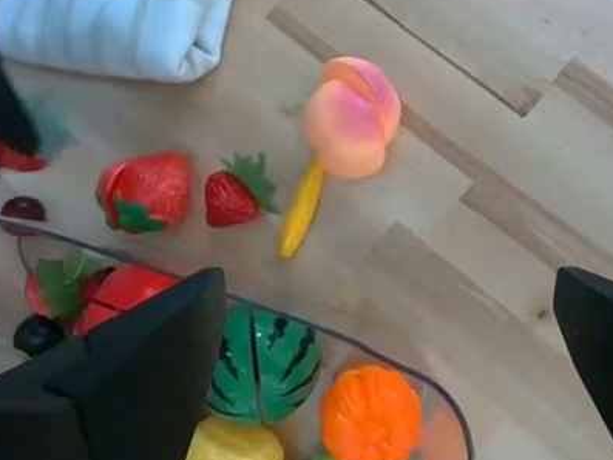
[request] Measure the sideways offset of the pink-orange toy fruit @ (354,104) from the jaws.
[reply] 1.3 cm left.
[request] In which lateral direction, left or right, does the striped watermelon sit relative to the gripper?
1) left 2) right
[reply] 1
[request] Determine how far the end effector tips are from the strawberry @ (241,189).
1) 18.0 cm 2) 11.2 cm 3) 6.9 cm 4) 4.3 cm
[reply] 1
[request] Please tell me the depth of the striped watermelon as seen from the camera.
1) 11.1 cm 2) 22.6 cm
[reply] 2
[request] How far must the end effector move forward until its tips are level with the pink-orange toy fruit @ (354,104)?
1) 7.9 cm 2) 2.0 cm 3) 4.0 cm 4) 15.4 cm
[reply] 4
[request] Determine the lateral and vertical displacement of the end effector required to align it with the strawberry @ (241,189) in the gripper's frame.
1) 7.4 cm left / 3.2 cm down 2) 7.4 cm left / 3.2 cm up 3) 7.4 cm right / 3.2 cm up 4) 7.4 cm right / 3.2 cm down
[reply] 1
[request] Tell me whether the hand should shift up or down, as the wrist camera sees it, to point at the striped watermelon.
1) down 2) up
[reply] 1
